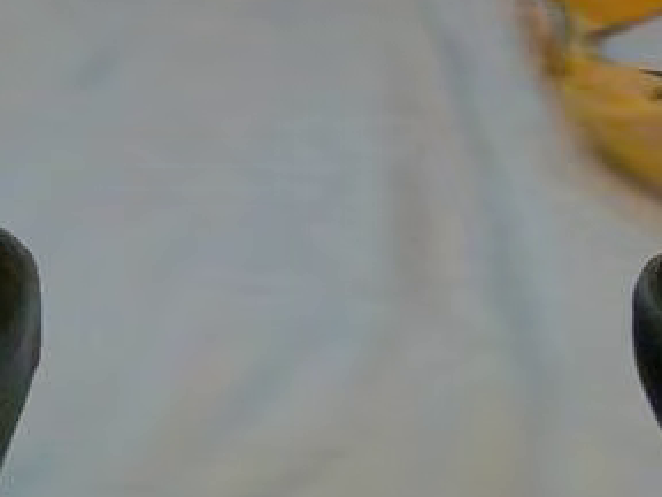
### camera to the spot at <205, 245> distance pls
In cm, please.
roughly 33.2 cm

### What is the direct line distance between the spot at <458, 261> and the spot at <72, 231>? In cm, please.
roughly 14.0 cm

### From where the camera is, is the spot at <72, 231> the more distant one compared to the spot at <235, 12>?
no

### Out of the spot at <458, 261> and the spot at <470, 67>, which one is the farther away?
the spot at <470, 67>

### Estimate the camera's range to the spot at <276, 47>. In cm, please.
roughly 48.2 cm

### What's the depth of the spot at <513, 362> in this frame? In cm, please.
roughly 30.4 cm

